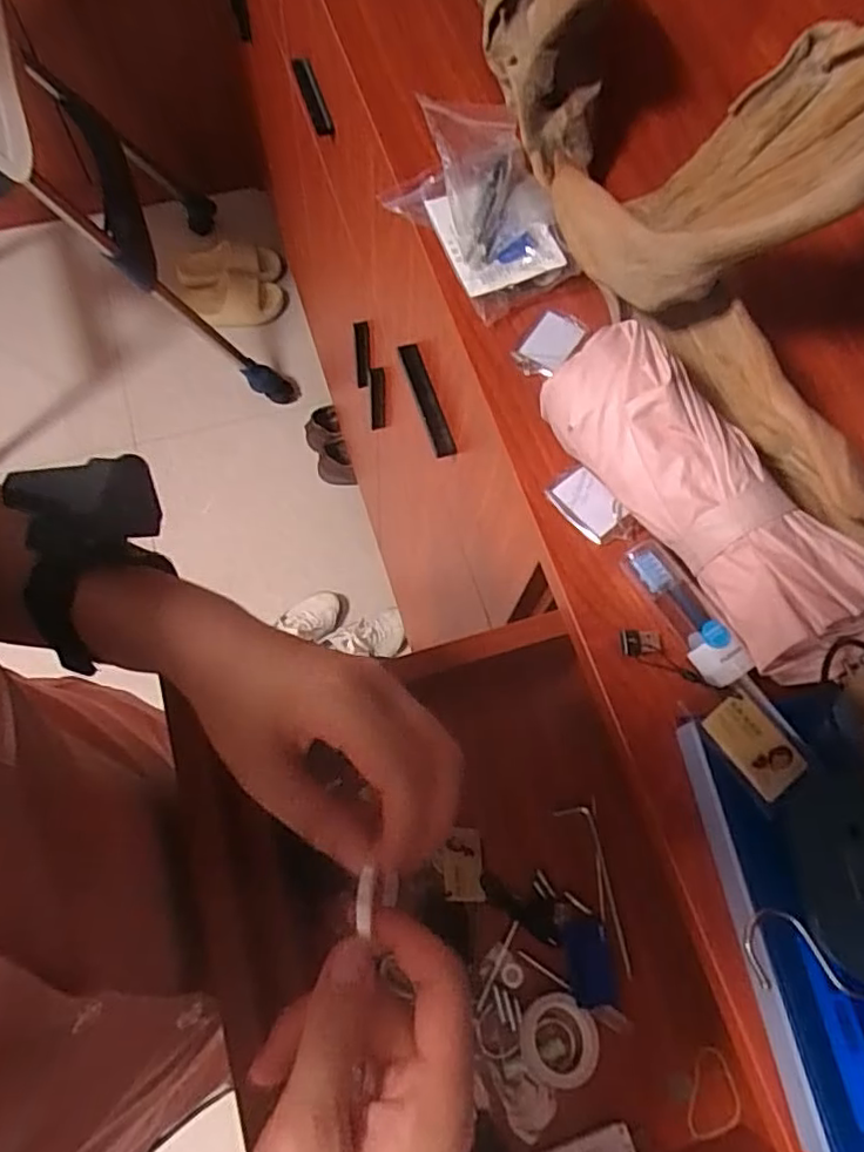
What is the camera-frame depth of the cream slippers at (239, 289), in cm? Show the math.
Edge pixels: (176, 290), (286, 291)
Physical size across the view ≈ 23.3 cm
Apparent size = √((286 - 176)² + (291 - 290)²) = 110 px
Focal length ≈ 700 px
Depth = focal length × physical size / apparent size = 700 × 23.3 / 110 = 148.3 cm
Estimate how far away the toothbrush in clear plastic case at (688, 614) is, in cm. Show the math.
Edge pixels: (641, 543), (736, 683)
Physical size across the view ≈ 9.7 cm
Apparent size = √((736 - 641)² + (683 - 543)²) = 169 px
Depth = focal length × physical size / apparent size = 700 × 9.7 / 169 = 40.2 cm
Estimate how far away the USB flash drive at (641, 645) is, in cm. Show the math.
Edge pixels: (620, 644), (662, 644)
Physical size across the view ≈ 2.4 cm
Apparent size = 662 - 620 = 42 px
Depth = focal length × physical size / apparent size = 700 × 2.4 / 42 = 40.0 cm
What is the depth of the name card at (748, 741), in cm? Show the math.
Edge pixels: (719, 704), (790, 787)
Physical size across the view ≈ 5.6 cm
Apparent size = √((790 - 719)² + (787 - 704)²) = 109 px
Depth = focal length × physical size / apparent size = 700 × 5.6 / 109 = 36.0 cm
